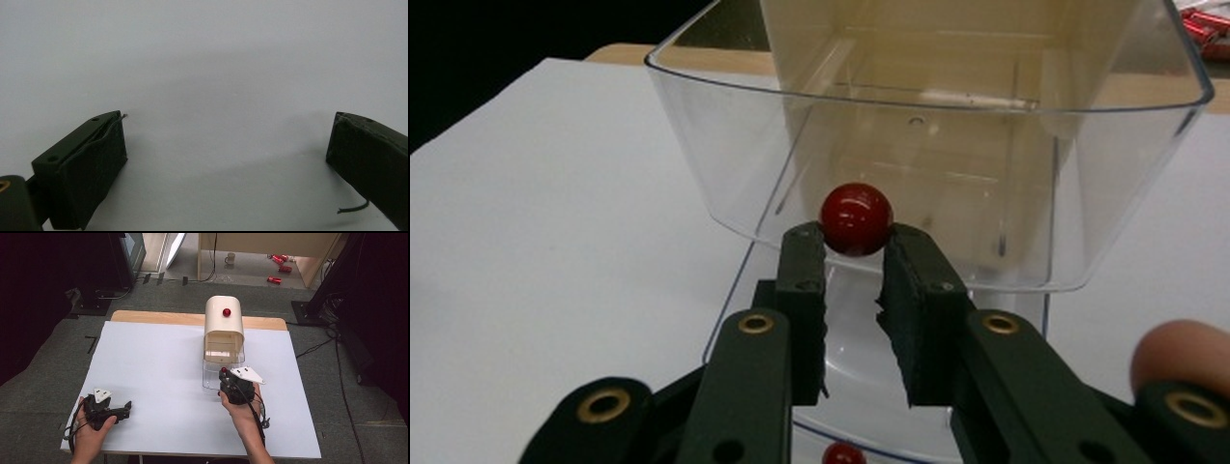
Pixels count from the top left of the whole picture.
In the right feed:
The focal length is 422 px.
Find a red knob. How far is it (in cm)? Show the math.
Location: (855, 218)
Opposite edges: (856, 182), (856, 256)
Size in the image = 256 − 182 = 74 px
True size ≈ 1.9 cm
Depth = focal length × true size / size in the image = 422 × 1.9 / 74 = 10.8 cm
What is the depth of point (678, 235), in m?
0.30
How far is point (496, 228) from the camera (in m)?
0.33
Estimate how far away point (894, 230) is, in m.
0.11
